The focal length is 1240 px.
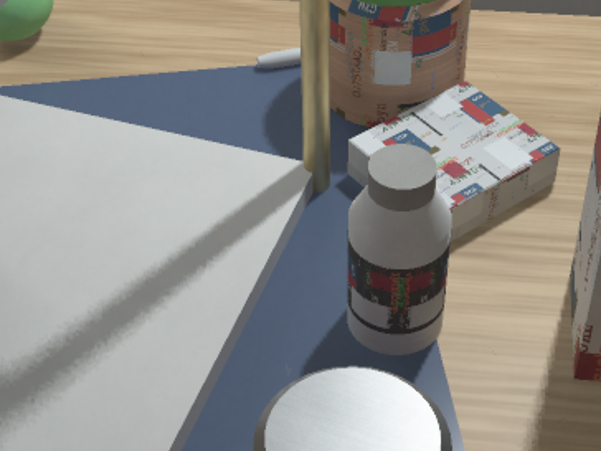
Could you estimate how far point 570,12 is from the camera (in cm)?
98.4

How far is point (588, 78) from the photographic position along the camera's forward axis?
74.3 cm

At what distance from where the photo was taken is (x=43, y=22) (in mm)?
768

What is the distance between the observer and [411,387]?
1.385ft

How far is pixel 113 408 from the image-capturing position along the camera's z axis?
553 mm

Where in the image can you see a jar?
[397,12]
